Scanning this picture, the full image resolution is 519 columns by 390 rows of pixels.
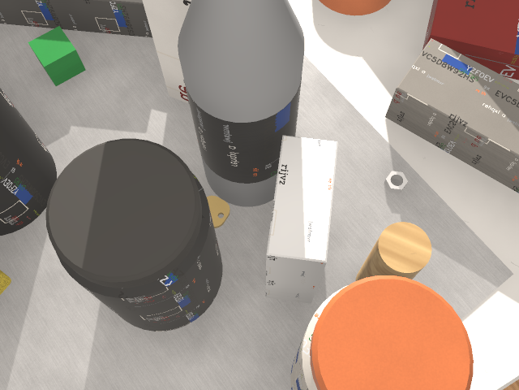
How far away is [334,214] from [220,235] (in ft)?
0.25

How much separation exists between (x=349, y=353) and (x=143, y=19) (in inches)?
11.81

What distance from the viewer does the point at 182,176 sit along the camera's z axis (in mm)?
267

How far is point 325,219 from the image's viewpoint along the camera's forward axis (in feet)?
0.93

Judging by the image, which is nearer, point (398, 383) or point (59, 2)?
point (398, 383)

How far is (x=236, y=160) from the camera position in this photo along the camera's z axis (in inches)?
12.79

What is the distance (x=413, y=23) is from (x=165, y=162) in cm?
26.9

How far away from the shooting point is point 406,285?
0.23 m

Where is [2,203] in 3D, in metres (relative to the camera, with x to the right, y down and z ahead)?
(-0.152, 0.005, 0.345)

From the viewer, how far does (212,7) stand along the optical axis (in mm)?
234

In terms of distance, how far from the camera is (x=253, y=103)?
269mm

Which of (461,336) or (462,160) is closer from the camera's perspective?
(461,336)

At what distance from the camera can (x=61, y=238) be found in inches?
10.09

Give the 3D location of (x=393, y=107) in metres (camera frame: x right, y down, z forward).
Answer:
(0.092, -0.060, 0.401)

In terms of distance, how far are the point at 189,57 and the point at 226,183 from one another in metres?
0.11

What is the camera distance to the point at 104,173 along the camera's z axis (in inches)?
10.55

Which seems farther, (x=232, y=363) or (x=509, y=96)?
(x=509, y=96)
